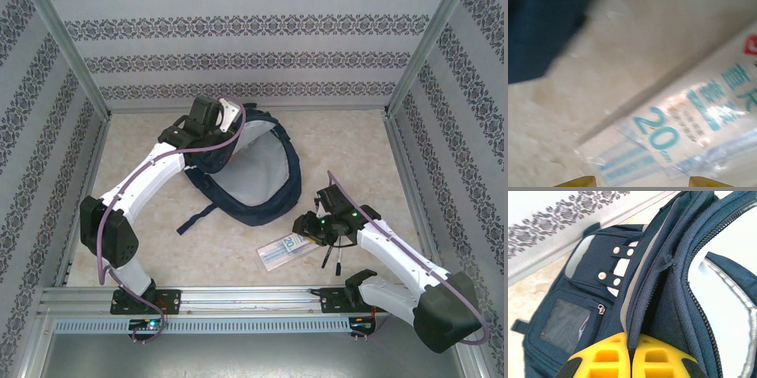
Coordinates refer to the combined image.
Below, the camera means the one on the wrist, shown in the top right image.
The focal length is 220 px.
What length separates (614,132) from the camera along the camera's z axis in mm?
195

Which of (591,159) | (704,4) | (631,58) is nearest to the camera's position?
(704,4)

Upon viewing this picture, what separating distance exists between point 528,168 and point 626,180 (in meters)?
0.178

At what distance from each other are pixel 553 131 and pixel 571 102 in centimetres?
5.7

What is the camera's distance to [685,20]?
0.435 ft

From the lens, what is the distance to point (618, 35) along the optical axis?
162 millimetres

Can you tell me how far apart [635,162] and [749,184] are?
90mm

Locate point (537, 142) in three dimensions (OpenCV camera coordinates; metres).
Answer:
(-0.116, 0.060, 0.275)

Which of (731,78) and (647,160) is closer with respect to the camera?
(731,78)

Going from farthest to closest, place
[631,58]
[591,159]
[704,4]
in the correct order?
[591,159] → [631,58] → [704,4]

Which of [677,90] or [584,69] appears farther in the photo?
[584,69]

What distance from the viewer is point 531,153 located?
11.48 inches

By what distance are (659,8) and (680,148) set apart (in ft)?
0.320

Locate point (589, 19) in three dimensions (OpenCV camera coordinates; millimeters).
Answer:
(-32, -56, 172)

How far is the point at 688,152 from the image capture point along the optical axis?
0.160 metres

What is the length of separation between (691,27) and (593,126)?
12.5 cm

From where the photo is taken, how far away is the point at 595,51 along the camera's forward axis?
7.04 inches

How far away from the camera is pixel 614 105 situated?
18.5 centimetres

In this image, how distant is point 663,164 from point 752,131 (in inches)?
2.93

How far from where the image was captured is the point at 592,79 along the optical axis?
19.1 cm

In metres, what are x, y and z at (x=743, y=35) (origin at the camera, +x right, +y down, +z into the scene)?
(0.060, -0.031, 0.118)

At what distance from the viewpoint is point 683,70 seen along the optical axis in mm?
143

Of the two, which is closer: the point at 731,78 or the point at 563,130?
the point at 731,78
